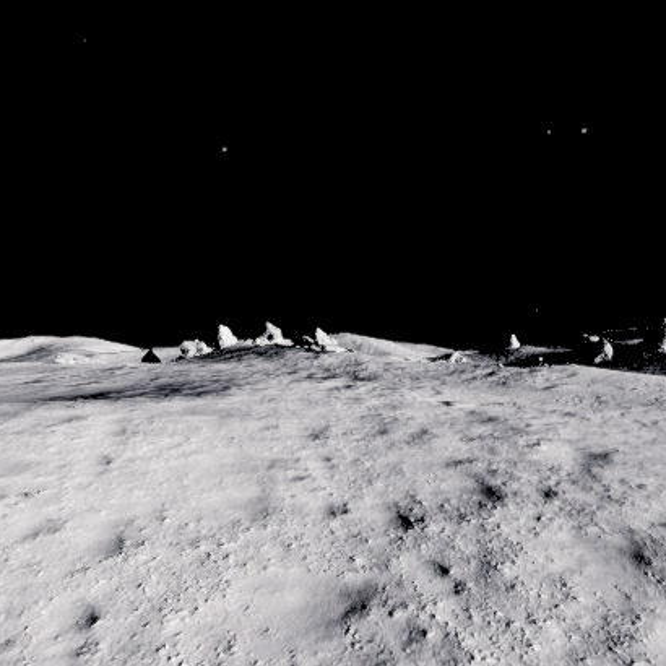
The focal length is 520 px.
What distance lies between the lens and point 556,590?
6.03 metres

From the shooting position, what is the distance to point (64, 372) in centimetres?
2600

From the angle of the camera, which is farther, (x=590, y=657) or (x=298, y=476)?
(x=298, y=476)

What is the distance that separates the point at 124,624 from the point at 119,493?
123 inches

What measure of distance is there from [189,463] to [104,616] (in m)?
4.20

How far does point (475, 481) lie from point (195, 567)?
18.7 ft

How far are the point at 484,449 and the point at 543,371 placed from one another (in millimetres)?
20381

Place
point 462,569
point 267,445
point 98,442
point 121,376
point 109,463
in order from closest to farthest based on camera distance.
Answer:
point 462,569 < point 109,463 < point 98,442 < point 267,445 < point 121,376

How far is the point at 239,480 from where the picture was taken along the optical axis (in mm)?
8530

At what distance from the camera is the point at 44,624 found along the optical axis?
4677 millimetres

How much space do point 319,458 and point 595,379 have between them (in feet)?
73.1

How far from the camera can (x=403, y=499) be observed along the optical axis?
8.53 metres

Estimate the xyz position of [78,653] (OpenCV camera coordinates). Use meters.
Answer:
(-2.37, 3.01, 4.38)

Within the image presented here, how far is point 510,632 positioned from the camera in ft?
17.0

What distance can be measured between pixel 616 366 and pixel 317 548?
191 ft

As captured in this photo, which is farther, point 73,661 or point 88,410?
point 88,410

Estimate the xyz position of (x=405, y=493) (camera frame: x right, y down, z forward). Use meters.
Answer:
(1.24, 2.85, 8.82)

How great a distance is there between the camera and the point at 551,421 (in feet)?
53.9

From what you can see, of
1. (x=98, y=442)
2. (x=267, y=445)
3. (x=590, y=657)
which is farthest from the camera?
(x=267, y=445)

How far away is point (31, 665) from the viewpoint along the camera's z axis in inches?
165

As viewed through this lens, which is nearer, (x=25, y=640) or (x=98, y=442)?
(x=25, y=640)

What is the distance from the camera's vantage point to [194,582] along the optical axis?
559 cm

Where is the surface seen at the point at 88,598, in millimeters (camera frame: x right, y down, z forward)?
(-2627, 2875, 5127)
